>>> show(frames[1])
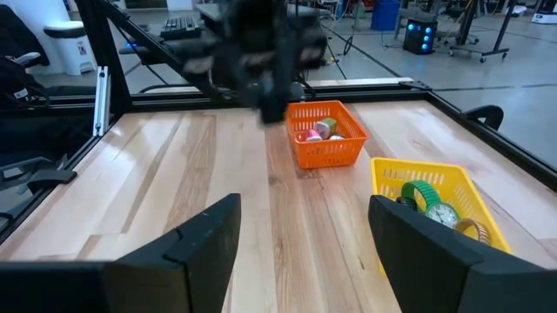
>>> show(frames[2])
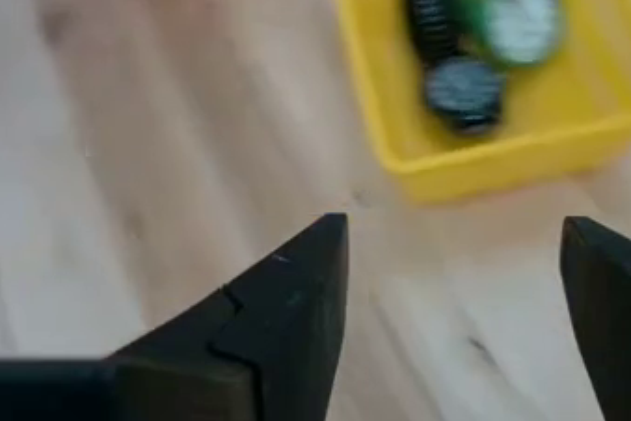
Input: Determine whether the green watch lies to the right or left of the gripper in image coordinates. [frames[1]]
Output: right
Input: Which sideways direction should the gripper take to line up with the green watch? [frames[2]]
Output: right
